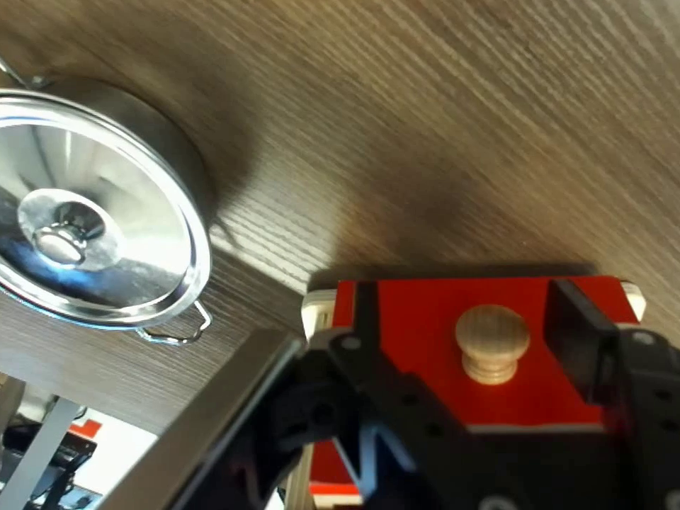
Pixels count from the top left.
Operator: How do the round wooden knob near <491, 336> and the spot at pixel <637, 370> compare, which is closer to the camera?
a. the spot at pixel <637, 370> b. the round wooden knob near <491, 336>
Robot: a
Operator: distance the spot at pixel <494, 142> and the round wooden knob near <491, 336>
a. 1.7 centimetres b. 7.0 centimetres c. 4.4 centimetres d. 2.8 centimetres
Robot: b
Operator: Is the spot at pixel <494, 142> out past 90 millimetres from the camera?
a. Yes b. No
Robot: a
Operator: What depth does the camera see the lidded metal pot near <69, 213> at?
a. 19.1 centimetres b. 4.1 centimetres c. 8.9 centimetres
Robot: a
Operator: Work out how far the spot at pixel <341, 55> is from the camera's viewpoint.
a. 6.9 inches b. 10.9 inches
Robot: a
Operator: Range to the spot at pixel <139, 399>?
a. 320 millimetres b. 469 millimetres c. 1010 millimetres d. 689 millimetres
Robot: a
